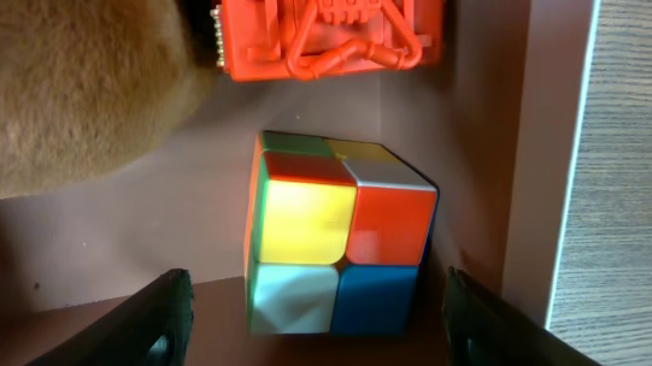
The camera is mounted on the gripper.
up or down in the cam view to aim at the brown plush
Up.
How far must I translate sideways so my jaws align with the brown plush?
Left by 5 cm.
